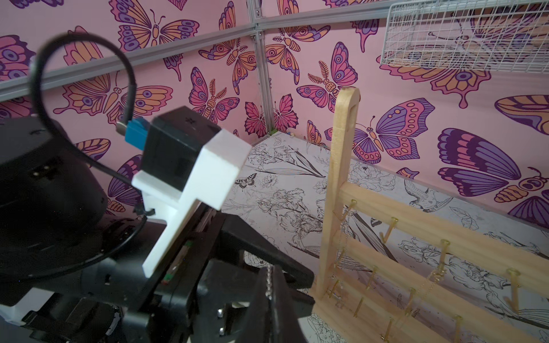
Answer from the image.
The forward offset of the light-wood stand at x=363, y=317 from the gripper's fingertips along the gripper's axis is 13.0 centimeters.
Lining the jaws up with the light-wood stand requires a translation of 16.1 centimeters to the right and 27.8 centimeters down.
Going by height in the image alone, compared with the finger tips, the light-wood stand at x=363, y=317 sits lower.
